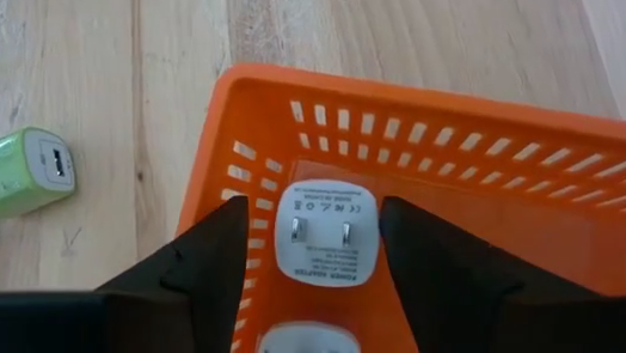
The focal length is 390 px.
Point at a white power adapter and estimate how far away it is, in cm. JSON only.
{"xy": [326, 220], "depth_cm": 11.2}
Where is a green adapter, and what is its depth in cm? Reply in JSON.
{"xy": [10, 175], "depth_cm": 14.0}
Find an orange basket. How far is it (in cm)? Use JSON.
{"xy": [535, 175], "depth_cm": 11.2}
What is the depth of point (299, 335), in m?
0.124
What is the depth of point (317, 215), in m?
0.113
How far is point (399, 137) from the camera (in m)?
0.110
